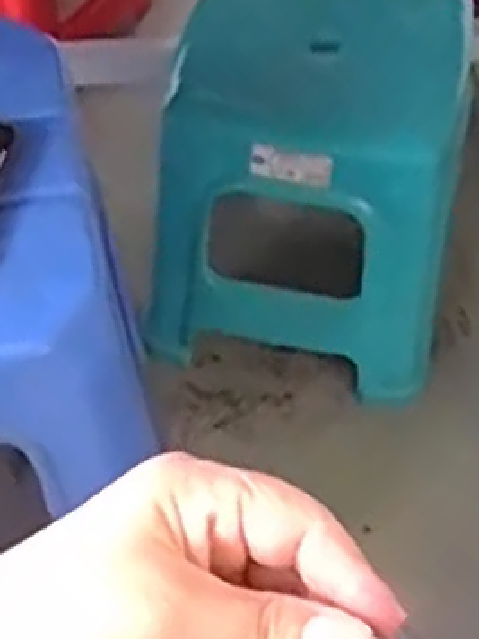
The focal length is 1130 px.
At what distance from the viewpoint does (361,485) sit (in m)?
1.018

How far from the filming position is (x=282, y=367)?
108.5 centimetres

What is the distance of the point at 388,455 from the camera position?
3.351ft

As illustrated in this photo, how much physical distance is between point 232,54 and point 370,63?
4.56 inches

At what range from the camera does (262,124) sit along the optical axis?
916 mm

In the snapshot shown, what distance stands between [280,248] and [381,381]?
213mm

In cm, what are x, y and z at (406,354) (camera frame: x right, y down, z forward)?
(15.1, 3.3, 102.5)

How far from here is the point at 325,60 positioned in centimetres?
98.5

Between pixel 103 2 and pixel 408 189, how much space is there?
59.2 cm

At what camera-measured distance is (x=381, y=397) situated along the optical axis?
1.054 m

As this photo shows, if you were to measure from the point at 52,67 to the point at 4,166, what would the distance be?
0.103 m

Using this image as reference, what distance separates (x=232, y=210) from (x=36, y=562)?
34.95 inches

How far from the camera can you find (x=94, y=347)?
1.960 ft

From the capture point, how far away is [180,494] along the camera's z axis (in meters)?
0.316

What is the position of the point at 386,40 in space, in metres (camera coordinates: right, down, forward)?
(0.125, -0.233, 1.005)

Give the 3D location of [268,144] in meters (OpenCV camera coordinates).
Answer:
(0.022, -0.134, 0.911)

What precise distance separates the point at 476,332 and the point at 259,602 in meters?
0.871

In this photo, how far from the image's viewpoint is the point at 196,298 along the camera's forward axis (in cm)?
103.6
